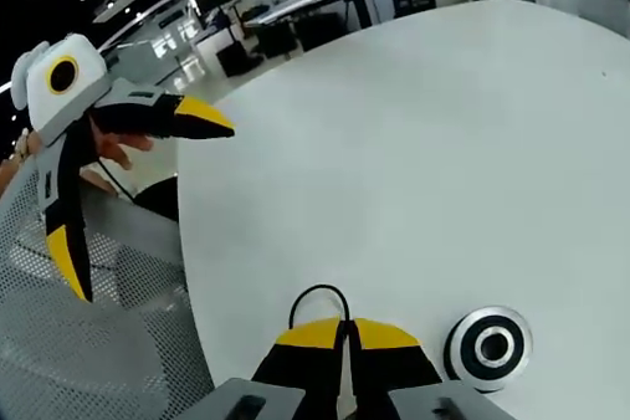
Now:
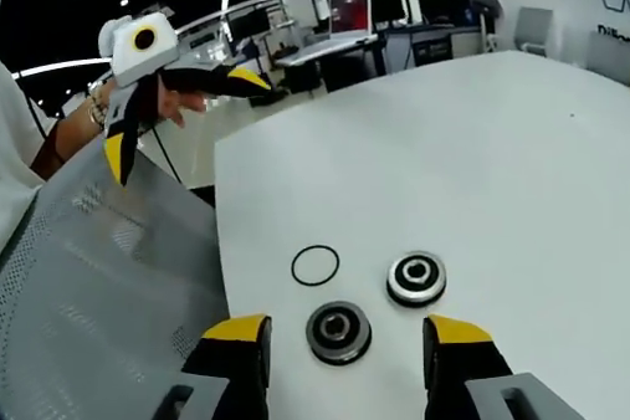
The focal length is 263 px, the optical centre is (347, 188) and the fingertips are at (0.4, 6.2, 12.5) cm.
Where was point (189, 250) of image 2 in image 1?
[155, 286]
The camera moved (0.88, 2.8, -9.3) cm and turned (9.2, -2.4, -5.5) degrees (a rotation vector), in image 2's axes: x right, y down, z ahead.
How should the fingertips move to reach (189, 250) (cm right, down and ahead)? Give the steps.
Match in image 1: (155, 286)
Lens distortion: too large to triangulate
Depth by eye: about 25.1 cm
Right of the camera: about -17.8 cm
Down from the camera: about 6.9 cm
Offset = (right, down, depth) - fingertips = (-17.8, 6.9, 25.1) - (0.4, 6.2, 12.5) = (-18.2, 0.7, 12.6) cm
Between the fingers? no
